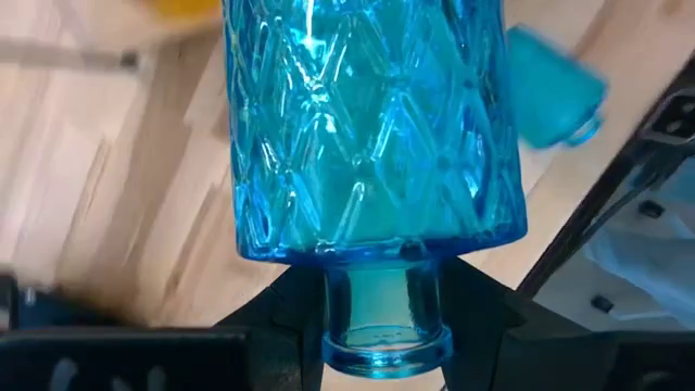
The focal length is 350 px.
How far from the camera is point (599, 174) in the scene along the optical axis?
332 millimetres

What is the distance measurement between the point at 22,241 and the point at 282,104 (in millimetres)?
393

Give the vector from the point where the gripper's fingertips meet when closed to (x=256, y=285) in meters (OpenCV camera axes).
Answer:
(-0.102, 0.067, 0.239)

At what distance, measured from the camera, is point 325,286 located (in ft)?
0.256

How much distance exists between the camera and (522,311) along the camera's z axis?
0.212 ft

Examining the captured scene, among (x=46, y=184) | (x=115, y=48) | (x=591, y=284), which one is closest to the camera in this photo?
(x=115, y=48)

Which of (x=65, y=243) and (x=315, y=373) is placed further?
(x=65, y=243)

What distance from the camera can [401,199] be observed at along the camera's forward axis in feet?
0.218

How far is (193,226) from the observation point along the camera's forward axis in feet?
1.078

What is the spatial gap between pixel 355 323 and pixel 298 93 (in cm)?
4.7

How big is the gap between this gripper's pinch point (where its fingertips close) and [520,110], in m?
0.214

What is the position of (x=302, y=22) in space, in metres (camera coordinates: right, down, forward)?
(-0.009, -0.034, 0.068)

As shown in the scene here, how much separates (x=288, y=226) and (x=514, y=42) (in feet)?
0.878

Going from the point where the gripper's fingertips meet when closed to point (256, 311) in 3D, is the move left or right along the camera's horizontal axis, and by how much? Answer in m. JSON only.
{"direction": "left", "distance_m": 0.027}

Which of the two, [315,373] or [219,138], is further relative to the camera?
[219,138]

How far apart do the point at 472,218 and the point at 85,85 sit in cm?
34.3

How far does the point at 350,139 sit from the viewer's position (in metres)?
0.066

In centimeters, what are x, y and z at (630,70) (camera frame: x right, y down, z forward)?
(24.7, -11.3, 30.6)

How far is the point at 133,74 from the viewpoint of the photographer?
28.9 cm

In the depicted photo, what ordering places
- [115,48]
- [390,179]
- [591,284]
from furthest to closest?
[591,284]
[115,48]
[390,179]

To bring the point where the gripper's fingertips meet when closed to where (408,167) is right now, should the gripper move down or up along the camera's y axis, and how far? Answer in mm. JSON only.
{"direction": "up", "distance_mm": 25}

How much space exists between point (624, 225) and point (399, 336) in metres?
0.364

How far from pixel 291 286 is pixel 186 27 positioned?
0.236 metres

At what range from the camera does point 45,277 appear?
33.7 centimetres

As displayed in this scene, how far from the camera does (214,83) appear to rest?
29.4 cm

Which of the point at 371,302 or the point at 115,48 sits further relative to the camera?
the point at 115,48

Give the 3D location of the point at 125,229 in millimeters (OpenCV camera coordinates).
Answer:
(-210, 29, 327)
